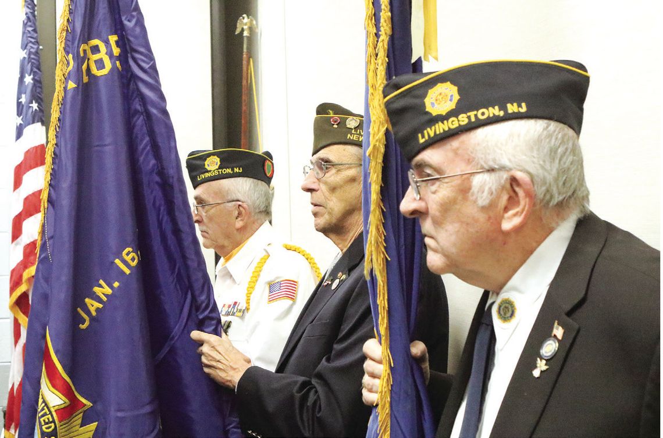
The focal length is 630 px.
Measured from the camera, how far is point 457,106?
3.38 ft

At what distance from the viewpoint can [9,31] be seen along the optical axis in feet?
14.0

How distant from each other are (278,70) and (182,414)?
2375 millimetres

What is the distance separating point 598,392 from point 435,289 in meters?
0.69

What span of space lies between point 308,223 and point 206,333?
1.55 meters

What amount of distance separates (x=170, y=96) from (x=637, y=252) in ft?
11.8

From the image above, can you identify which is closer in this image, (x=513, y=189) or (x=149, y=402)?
(x=513, y=189)

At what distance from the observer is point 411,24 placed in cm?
125

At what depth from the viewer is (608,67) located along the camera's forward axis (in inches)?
51.2

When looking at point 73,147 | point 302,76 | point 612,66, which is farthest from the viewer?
point 302,76

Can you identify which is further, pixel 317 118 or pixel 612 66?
pixel 317 118

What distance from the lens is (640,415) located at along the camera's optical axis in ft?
2.85

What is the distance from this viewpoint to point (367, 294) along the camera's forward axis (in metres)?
1.56

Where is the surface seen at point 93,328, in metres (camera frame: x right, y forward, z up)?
(-0.57, 1.52, -0.26)

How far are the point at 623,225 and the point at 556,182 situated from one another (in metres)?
0.38

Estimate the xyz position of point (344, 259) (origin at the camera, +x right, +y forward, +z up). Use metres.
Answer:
(0.04, 1.80, -0.12)

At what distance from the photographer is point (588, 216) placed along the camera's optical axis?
1059 mm

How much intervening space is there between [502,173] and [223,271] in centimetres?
178

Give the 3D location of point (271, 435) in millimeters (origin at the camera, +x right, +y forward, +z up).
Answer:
(-150, 1578, -540)

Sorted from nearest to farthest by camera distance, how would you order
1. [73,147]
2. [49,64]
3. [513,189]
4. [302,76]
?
[513,189], [73,147], [302,76], [49,64]

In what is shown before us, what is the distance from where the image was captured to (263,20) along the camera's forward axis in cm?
393

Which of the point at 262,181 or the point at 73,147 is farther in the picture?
the point at 262,181

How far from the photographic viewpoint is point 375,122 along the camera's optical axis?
117 centimetres
